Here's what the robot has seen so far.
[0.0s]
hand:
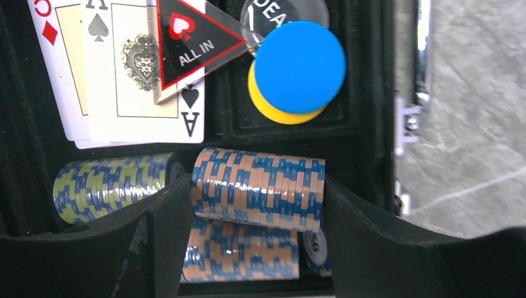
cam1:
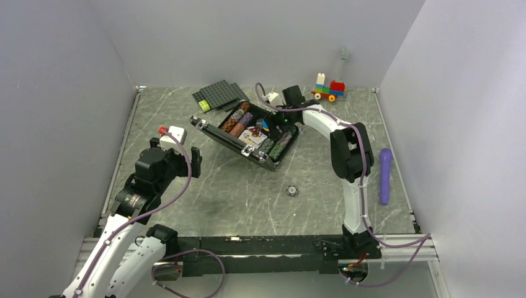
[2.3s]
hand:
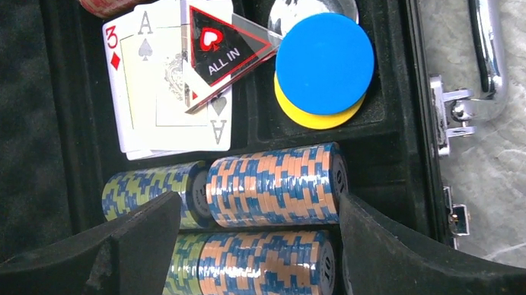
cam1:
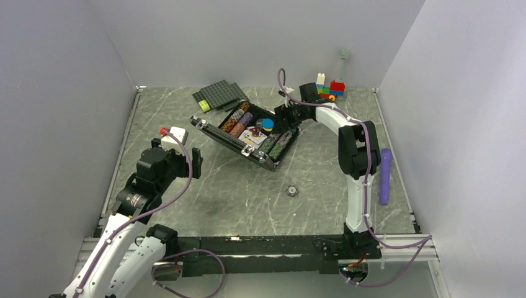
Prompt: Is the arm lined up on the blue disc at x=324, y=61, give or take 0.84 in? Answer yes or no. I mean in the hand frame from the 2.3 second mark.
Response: no

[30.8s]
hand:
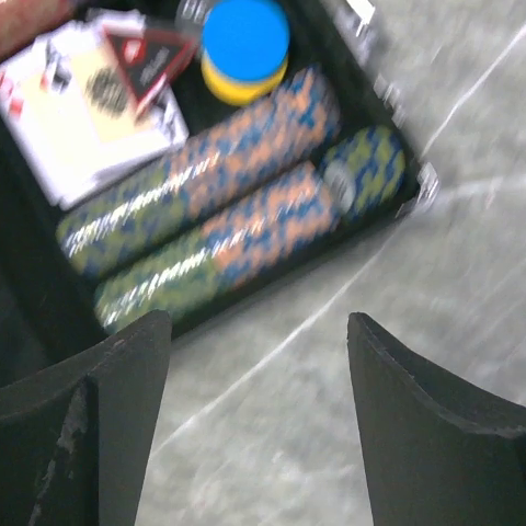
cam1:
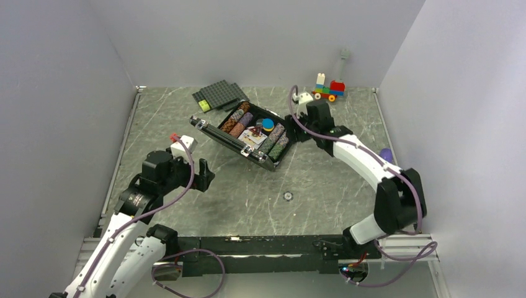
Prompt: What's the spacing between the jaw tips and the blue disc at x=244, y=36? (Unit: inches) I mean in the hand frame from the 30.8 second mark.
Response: 7.6 in

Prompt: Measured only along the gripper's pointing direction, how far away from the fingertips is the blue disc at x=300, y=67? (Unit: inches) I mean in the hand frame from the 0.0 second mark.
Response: 1.8 in

